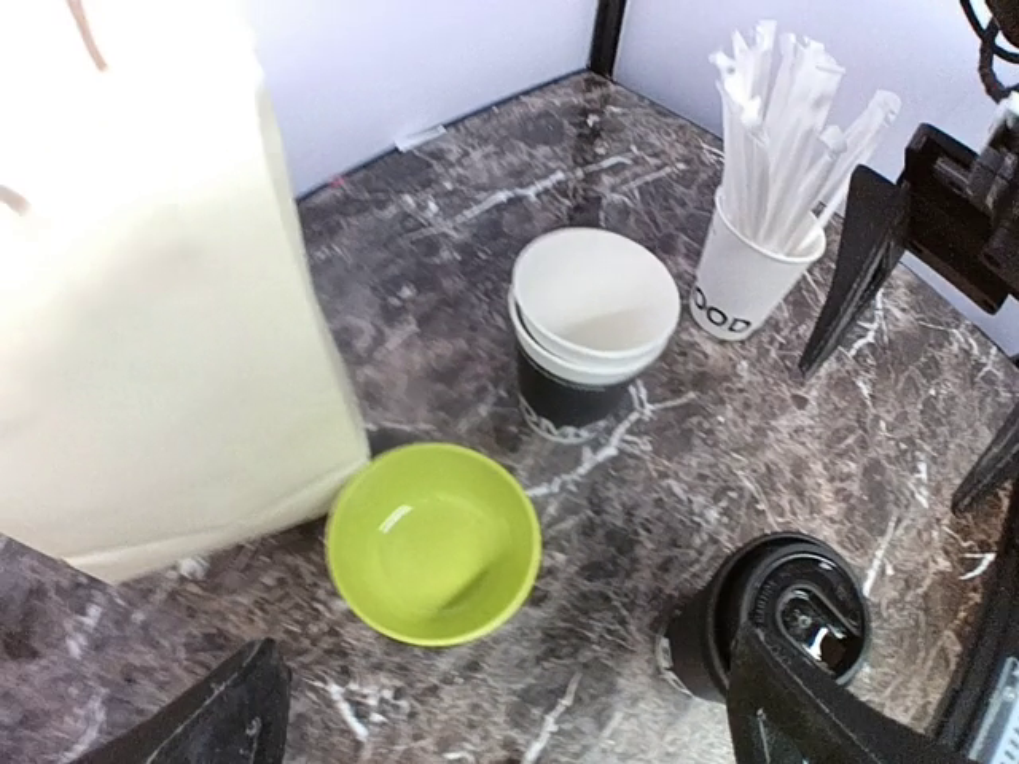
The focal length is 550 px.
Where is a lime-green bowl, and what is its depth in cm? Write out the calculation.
Pixel: (433, 534)
Edge pixels: (327, 544), (540, 544)
Apparent size = 540 − 327 = 213 px
Actual size ≈ 11.4 cm
Depth = focal length × actual size ÷ apparent size = 550 × 11.4 ÷ 213 = 29.4 cm
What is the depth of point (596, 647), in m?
0.297
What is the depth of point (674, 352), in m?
0.415
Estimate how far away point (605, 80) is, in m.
0.662
